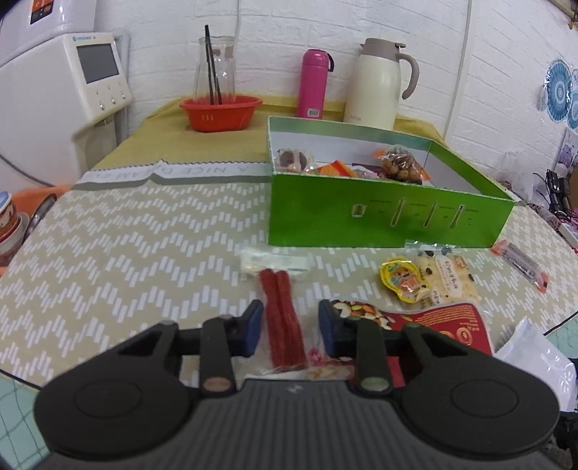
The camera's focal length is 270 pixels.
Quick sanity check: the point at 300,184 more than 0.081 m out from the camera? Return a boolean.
true
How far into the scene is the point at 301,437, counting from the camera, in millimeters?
about 43 mm
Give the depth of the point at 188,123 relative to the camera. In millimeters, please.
about 551 mm
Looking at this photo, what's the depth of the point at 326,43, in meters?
about 0.552 m
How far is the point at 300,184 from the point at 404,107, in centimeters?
about 67.5 cm
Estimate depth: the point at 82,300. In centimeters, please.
about 15.5 cm
